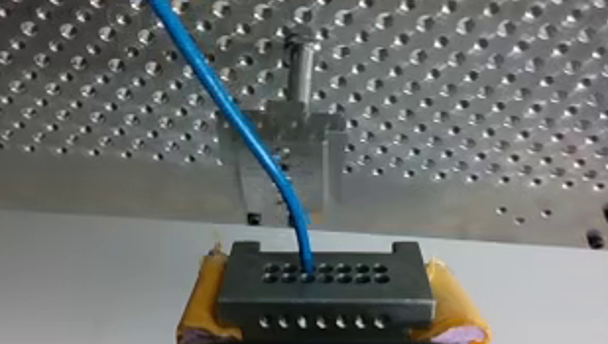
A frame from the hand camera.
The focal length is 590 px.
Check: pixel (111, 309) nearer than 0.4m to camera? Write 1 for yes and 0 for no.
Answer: 0
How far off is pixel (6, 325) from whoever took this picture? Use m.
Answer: 0.588m
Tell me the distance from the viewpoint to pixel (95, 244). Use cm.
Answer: 46.9cm
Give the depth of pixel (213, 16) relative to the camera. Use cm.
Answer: 30.0cm
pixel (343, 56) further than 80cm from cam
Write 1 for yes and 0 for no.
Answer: 0
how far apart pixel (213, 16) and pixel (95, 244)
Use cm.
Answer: 24.7cm
